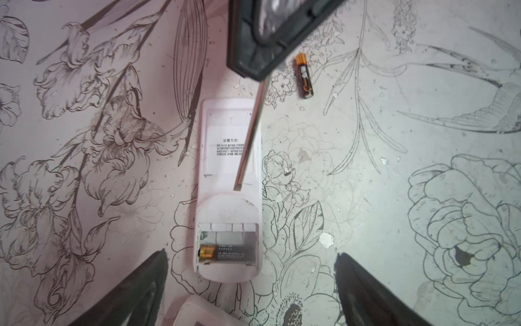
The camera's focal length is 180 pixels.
end effector tip to the white remote control seen at (228,169) distance: 8 centimetres
the batteries seen at (225,252) depth from viewpoint: 15 centimetres
side offset the batteries seen at (225,252): 2 centimetres to the left
